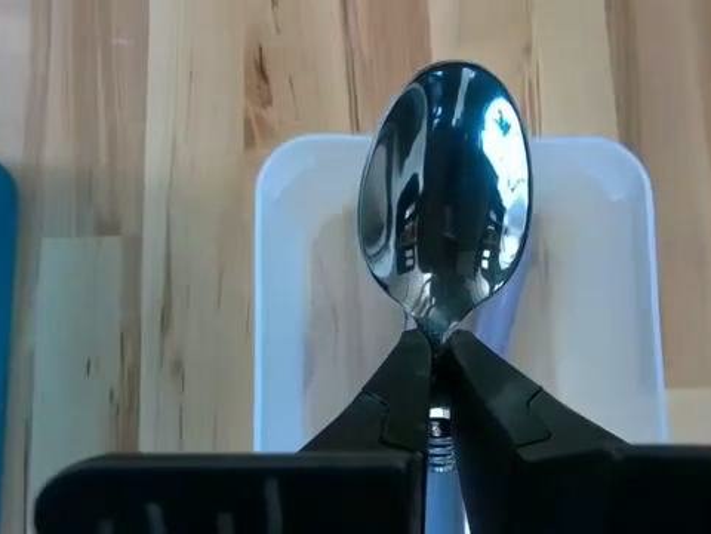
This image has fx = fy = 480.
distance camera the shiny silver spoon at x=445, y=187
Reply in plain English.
102 mm.
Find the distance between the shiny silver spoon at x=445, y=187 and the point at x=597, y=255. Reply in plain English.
Approximately 140 mm.
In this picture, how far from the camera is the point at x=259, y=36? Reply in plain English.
Approximately 224 mm.
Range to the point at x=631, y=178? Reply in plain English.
212 mm.
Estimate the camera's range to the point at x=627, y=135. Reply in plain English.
That's 214 mm.
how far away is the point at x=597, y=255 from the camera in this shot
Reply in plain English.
The point at x=597, y=255 sits about 208 mm away.
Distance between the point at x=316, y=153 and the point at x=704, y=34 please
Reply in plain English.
Estimated: 196 mm.
